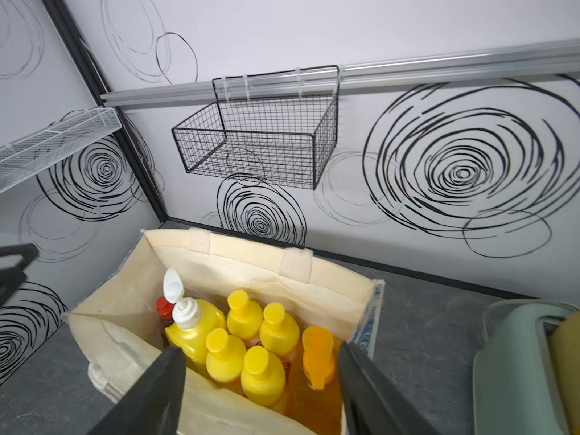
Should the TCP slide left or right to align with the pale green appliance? Right
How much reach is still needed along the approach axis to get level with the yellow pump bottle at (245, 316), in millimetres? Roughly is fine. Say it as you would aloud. One hundred seventy-six millimetres
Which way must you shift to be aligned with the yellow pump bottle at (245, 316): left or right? Left
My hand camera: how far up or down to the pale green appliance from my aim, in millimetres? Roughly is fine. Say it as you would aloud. Two hundred eighteen millimetres down
